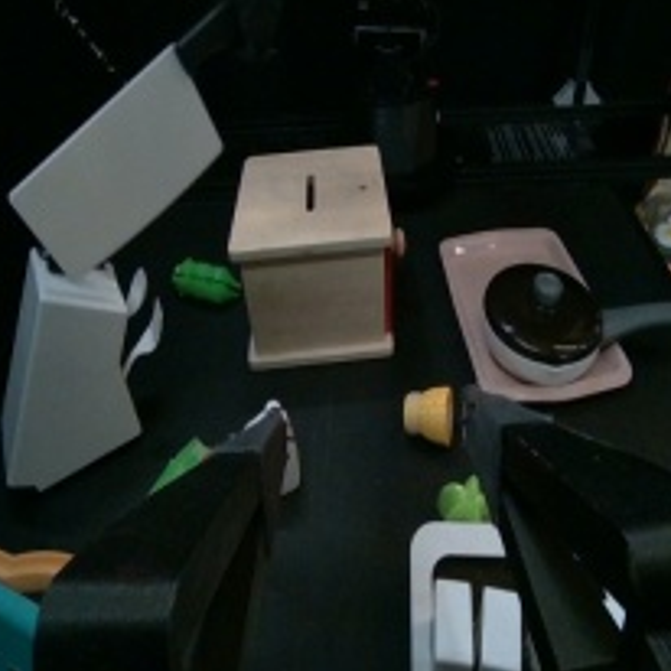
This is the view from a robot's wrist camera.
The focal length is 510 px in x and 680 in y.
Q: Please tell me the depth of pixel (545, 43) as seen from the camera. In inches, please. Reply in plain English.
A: In this image, the depth of pixel (545, 43) is roughly 28.0 inches.
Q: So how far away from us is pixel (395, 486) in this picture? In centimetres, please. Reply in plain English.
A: The z-distance from the camera to pixel (395, 486) is 37.9 centimetres.
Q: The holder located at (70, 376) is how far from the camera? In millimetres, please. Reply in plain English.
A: From the viewpoint of this photo, the holder located at (70, 376) is 377 millimetres away.
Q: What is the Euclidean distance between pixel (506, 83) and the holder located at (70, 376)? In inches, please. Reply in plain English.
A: Measured in 3D, the distance from pixel (506, 83) to the holder located at (70, 376) is 25.5 inches.
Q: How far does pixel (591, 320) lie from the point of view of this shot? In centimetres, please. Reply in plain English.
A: The distance between the lens and pixel (591, 320) is 40.2 centimetres.
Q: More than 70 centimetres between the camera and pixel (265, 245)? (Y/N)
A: N
